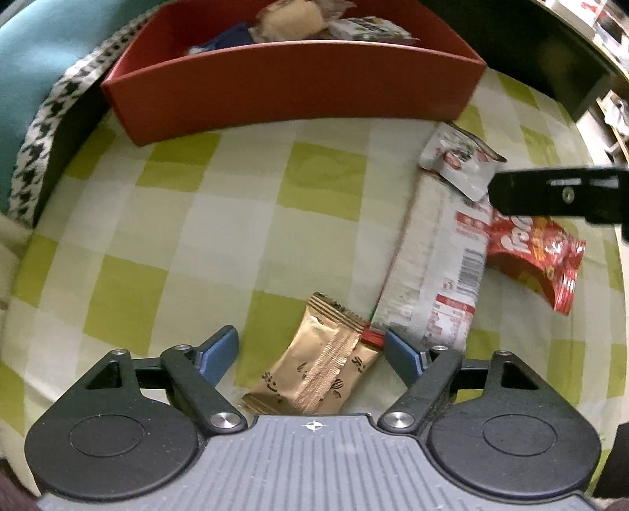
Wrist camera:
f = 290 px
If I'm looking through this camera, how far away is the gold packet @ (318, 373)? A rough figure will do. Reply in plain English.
Relative to the camera, the gold packet @ (318, 373) sits at a depth of 16cm.

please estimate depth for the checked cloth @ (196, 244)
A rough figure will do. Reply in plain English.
The checked cloth @ (196, 244) sits 19cm from the camera.

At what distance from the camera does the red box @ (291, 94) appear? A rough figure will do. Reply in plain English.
The camera is separated from the red box @ (291, 94) by 20cm.

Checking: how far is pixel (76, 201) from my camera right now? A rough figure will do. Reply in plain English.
The estimated depth of pixel (76, 201) from the camera is 20cm.

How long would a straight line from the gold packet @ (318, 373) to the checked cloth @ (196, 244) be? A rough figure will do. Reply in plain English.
The gold packet @ (318, 373) and the checked cloth @ (196, 244) sit about 12cm from each other.

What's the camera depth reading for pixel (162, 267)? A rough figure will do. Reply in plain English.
Seen from the camera, pixel (162, 267) lies at a depth of 19cm.

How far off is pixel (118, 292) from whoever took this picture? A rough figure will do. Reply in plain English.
The estimated depth of pixel (118, 292) from the camera is 18cm.

